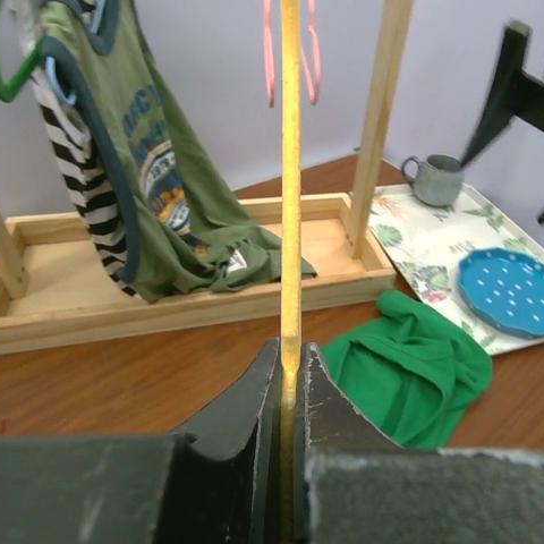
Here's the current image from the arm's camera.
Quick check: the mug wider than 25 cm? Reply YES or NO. NO
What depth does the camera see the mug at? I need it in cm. 87.0
